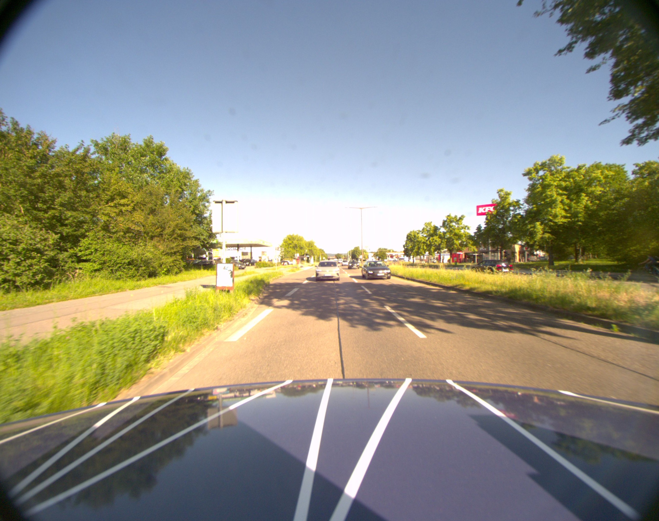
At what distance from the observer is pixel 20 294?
852 cm

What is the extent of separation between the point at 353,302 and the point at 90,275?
1333cm

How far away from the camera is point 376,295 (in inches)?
418

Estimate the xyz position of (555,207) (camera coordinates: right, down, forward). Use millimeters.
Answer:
(24990, -6203, 25694)

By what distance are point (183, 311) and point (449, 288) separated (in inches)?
428

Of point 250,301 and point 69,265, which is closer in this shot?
point 250,301

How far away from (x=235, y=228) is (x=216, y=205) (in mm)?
1118

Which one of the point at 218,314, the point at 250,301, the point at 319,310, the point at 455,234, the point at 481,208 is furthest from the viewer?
the point at 481,208

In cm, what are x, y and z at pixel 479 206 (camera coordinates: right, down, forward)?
(3704, -1411, 5751)

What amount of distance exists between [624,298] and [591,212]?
28.4 m

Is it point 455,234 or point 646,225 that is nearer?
point 646,225

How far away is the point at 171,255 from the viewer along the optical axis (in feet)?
61.5

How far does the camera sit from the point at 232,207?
894cm

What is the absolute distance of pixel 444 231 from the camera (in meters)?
51.8

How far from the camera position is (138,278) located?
14.1 metres

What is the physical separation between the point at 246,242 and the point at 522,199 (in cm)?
4722

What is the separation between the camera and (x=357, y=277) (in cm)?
2180

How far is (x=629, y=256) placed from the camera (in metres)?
24.6

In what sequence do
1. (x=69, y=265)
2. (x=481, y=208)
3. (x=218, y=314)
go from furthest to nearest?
(x=481, y=208) > (x=69, y=265) > (x=218, y=314)

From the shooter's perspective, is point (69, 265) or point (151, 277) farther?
point (151, 277)

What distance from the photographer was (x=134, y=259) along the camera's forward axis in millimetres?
13332

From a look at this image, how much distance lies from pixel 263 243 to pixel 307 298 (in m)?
43.2

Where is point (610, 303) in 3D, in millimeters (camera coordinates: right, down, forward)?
(7779, 1108, 6432)
